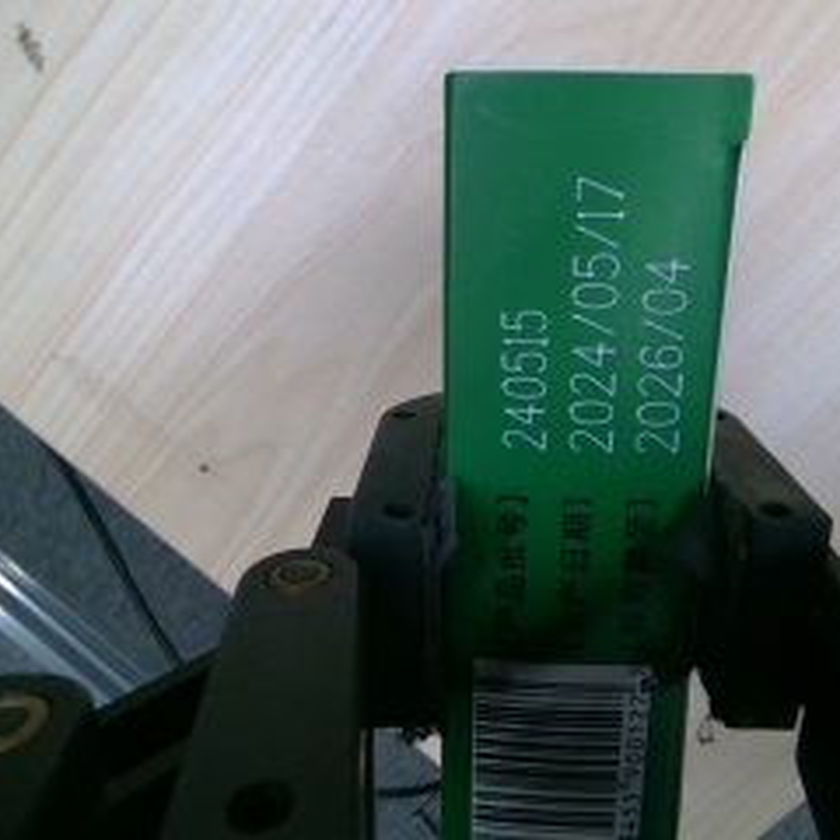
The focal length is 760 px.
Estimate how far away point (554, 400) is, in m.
0.083
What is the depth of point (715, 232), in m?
0.078
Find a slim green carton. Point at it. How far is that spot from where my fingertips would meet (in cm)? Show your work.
Where the fingertips would meet: pixel (550, 470), depth ~ 11.4 cm
Slim green carton: pixel (593, 155), depth ~ 7.7 cm
Ahead = object depth - fingertip depth = 7.7 - 11.4 = -3.7 cm
Right of the fingertips ~ 0.1 cm
Down from the fingertips ~ -3.4 cm
Distance = sqrt(ahead**2 + right**2 + down**2) = sqrt((-3.7)**2 + 0.1**2 + (-3.4)**2) = 5.0 cm
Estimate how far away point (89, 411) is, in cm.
28.0
